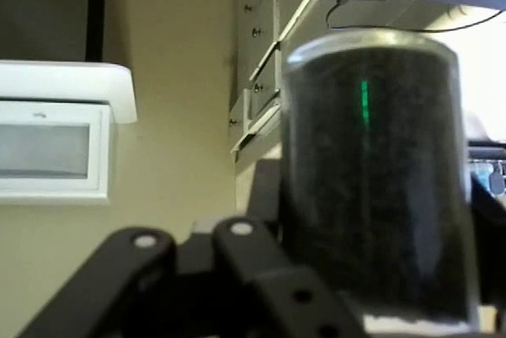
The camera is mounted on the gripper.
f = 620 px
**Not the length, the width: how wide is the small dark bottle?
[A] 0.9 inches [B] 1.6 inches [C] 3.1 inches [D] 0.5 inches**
B

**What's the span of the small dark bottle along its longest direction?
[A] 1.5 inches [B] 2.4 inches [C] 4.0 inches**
B

